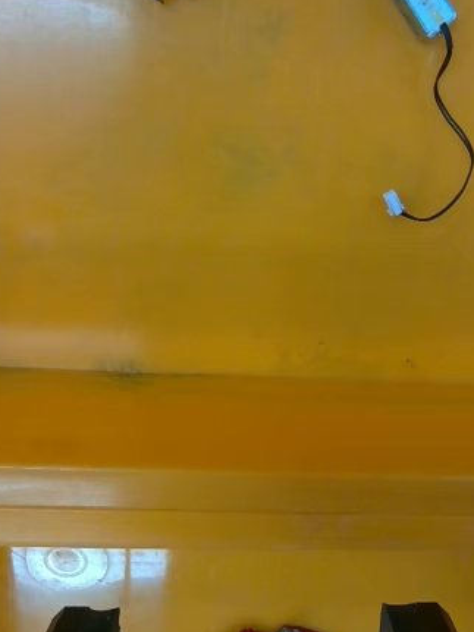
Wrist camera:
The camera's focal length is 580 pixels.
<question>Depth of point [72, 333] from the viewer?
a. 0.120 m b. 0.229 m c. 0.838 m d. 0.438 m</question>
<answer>b</answer>
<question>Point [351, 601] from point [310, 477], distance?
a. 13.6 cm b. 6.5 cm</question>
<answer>a</answer>
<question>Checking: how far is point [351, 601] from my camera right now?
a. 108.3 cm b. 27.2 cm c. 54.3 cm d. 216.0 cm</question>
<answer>b</answer>
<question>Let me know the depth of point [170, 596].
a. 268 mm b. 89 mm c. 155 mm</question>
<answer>a</answer>
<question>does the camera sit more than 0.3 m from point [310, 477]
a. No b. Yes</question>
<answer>a</answer>
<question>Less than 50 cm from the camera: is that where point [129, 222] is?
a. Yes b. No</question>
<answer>a</answer>
